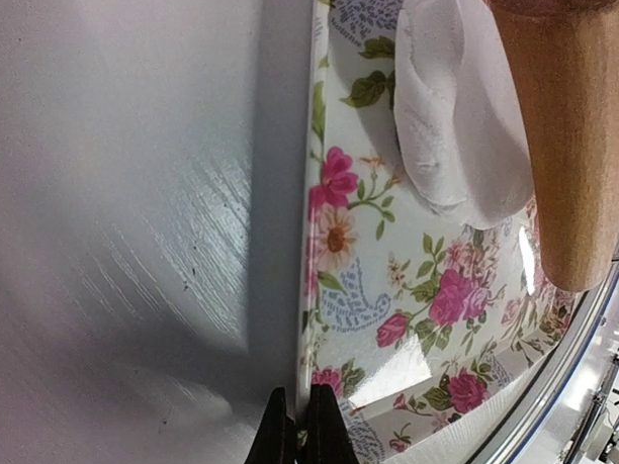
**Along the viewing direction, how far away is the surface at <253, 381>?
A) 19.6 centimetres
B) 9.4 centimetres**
B

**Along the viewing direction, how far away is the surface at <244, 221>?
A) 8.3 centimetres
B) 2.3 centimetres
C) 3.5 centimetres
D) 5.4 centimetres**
A

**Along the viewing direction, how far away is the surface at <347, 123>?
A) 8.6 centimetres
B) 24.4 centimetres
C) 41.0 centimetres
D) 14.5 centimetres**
A

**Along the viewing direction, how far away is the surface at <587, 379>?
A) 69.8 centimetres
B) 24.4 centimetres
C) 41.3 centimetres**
C

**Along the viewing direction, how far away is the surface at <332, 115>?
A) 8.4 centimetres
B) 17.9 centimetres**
A

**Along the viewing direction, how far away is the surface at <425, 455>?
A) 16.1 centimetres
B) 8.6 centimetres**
A

